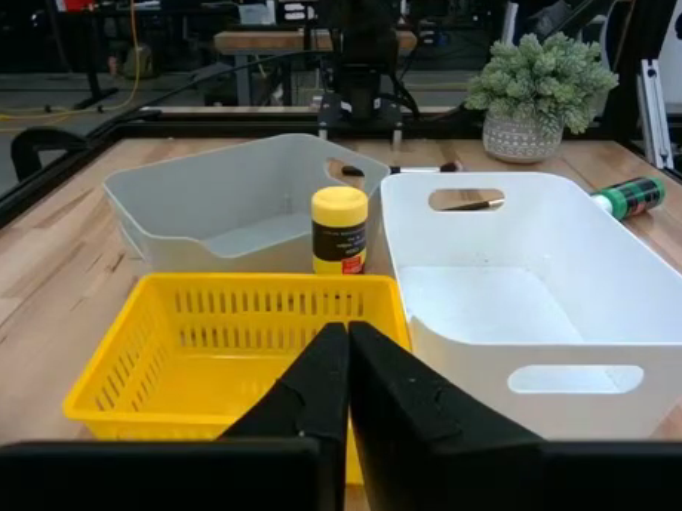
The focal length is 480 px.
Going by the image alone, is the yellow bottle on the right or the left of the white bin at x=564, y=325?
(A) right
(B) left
B
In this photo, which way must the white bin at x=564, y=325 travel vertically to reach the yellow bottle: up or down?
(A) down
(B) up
B
